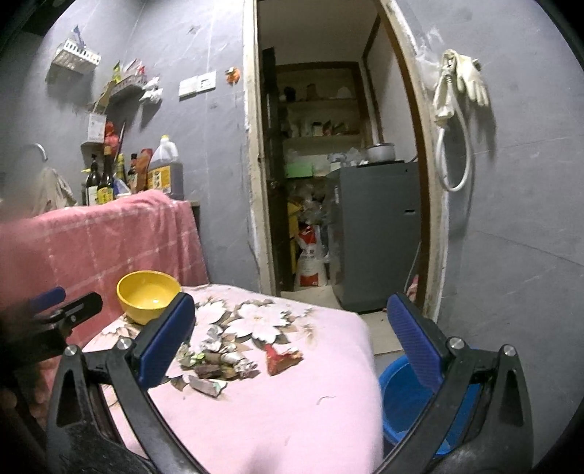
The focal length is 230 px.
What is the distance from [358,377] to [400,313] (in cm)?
22.7

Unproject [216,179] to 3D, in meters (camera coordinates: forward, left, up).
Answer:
(0.798, 0.267, 0.199)

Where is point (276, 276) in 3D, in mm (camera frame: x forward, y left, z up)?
(936, 50, -187)

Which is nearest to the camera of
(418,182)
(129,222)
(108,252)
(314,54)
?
(108,252)

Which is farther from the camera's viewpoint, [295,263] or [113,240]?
[295,263]

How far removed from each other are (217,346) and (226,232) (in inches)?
22.02

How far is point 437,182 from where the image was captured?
0.730m

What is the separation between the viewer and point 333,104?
1882 mm

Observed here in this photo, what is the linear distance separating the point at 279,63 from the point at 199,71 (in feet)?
4.915

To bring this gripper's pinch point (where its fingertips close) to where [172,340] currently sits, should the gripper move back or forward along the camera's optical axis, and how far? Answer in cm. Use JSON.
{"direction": "back", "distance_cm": 5.0}

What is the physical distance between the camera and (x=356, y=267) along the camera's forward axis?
118.4 centimetres

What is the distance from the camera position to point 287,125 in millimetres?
1930

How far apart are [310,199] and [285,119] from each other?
825 mm

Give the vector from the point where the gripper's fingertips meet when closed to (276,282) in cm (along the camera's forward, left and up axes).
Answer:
(80.5, 5.0, -17.6)

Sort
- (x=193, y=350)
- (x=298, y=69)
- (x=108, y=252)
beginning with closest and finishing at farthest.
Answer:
1. (x=193, y=350)
2. (x=108, y=252)
3. (x=298, y=69)

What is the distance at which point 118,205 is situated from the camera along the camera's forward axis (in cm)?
40.3

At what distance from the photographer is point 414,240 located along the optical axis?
3.717 feet

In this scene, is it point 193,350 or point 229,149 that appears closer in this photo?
point 193,350

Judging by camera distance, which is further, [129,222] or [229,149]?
[229,149]

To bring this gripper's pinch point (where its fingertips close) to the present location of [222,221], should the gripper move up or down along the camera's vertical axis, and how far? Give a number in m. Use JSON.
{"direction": "up", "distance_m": 0.078}

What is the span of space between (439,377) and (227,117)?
90.7cm

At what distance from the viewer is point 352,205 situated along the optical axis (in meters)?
1.128

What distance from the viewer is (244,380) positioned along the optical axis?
0.255m

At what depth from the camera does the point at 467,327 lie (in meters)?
0.645

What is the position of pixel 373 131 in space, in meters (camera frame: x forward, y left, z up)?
(1.781, -0.779, 0.917)

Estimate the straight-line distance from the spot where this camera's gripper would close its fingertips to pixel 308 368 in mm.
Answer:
212

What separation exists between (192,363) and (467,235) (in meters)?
0.989
